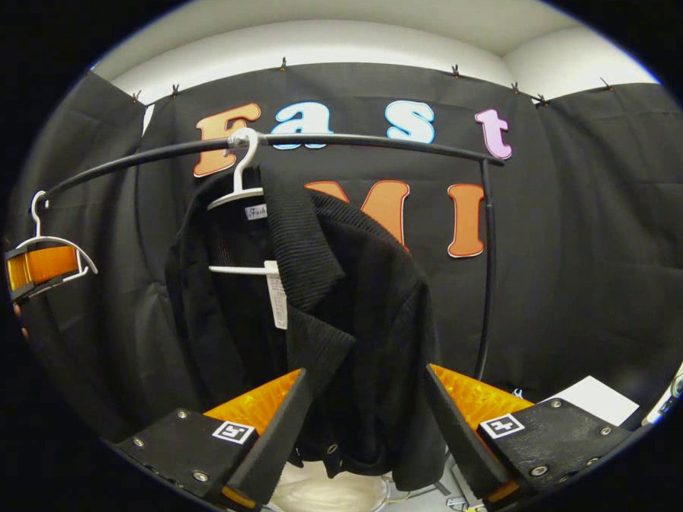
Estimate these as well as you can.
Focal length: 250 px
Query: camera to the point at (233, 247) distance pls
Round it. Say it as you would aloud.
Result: thirty-one centimetres
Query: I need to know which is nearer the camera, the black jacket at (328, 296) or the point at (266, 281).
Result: the black jacket at (328, 296)
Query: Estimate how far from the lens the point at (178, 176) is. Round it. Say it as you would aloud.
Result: eighty-five centimetres
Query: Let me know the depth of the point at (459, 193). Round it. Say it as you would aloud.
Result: eighty-seven centimetres
